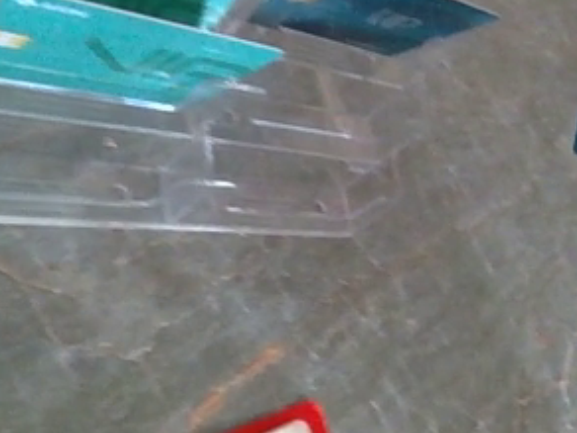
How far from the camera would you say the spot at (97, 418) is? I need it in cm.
23.5cm
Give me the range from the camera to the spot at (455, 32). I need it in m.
0.298m
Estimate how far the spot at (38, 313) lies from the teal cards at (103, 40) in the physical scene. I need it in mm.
86mm
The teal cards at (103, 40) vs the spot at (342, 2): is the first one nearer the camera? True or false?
true
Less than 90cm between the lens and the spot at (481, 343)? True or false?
true
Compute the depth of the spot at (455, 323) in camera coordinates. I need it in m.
0.376m
